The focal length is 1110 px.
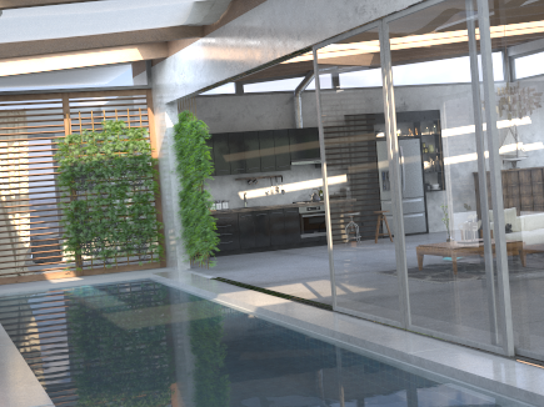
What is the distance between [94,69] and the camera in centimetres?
1890

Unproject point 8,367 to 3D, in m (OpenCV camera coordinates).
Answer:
(-2.18, 1.36, 9.47)

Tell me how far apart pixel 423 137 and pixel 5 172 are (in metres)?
11.5

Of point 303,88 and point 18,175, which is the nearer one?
point 18,175

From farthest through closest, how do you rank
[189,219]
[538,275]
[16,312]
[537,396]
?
1. [189,219]
2. [16,312]
3. [538,275]
4. [537,396]

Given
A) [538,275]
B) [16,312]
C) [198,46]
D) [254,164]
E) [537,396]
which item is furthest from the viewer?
[254,164]

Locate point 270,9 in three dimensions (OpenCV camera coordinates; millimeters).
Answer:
(-10, -2191, 12513)

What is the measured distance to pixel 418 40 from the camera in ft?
29.2

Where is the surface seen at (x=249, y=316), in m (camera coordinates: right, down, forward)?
(-0.24, 1.22, 12.05)

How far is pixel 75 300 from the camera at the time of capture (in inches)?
609

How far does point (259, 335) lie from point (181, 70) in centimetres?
727

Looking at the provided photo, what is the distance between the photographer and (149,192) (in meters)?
19.1

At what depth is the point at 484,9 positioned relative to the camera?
783 centimetres

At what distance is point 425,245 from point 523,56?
2.15 metres

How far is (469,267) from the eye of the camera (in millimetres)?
8374

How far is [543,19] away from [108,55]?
1131cm

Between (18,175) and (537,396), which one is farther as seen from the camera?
(18,175)

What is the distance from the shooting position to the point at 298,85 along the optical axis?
21637 mm

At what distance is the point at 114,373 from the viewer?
9.13 metres

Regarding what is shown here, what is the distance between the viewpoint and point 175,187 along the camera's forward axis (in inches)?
724

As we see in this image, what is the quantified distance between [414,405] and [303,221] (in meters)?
14.3

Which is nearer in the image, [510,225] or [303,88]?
[510,225]

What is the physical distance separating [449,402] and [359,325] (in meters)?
3.34
